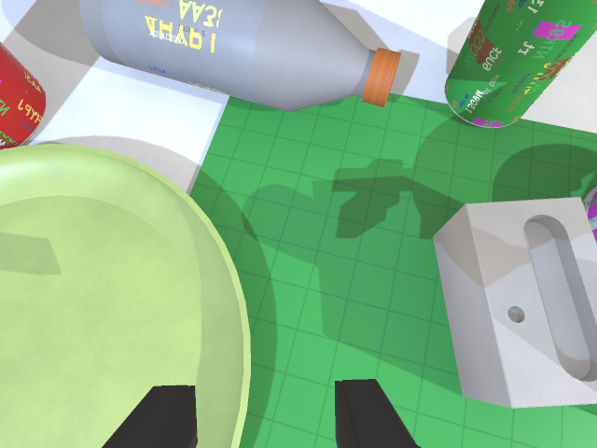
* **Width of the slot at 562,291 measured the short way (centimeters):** 1.9
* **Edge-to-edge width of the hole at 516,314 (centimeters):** 0.7
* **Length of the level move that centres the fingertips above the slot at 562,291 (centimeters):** 12.1
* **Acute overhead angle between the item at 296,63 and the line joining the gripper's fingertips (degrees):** 21
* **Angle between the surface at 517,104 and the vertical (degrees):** 0
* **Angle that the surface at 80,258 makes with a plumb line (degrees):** 90
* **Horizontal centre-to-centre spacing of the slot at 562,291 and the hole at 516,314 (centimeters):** 2.2
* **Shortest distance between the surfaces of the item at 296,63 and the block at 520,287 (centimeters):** 7.4
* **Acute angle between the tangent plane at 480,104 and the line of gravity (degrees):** 0
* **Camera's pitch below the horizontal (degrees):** 70
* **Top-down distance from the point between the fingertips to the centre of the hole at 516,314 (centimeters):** 9.9
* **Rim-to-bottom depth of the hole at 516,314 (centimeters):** 0.5
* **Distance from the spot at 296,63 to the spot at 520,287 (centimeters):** 15.0
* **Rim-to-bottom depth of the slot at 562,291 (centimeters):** 0.9
